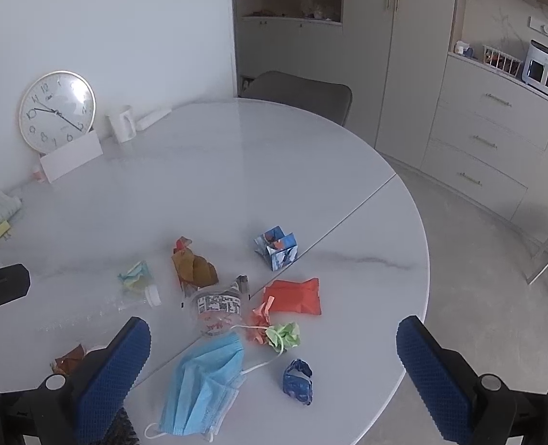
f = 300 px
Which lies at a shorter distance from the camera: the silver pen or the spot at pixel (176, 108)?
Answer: I don't see the silver pen anywhere in the frame.
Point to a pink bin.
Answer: I don't see the pink bin anywhere in the frame.
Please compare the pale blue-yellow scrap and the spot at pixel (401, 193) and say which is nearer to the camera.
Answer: The pale blue-yellow scrap
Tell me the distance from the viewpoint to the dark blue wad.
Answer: 30.0 cm
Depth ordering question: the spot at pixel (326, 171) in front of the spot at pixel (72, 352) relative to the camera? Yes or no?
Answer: No
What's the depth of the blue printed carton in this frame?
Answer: 44.8 cm
